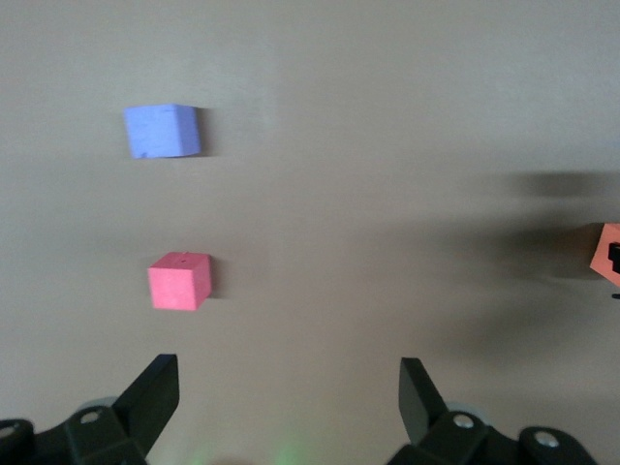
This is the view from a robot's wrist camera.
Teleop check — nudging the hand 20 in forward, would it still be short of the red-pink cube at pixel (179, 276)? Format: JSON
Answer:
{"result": false}
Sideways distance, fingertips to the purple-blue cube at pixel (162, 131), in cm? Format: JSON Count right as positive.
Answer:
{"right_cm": -16.5}
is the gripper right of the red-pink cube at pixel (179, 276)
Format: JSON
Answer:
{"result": true}
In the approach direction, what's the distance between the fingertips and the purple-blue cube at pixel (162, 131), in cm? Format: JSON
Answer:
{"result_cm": 28.5}
